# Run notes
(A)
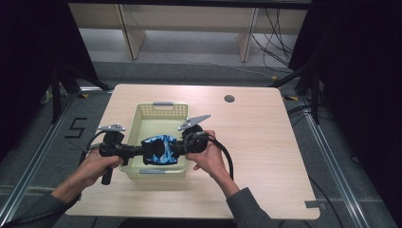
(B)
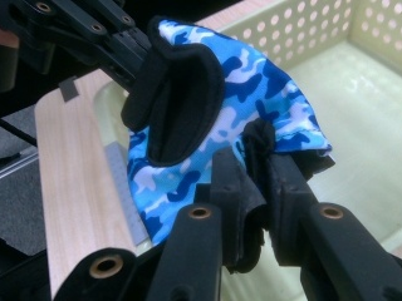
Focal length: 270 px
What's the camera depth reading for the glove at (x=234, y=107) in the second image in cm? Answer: 9.5 centimetres
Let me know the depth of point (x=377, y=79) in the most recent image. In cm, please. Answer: 26.4 centimetres
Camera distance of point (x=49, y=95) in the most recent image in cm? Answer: 39.0 centimetres
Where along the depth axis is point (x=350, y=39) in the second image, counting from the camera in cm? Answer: 30.2 centimetres
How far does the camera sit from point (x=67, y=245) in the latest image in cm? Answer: 25.7 centimetres
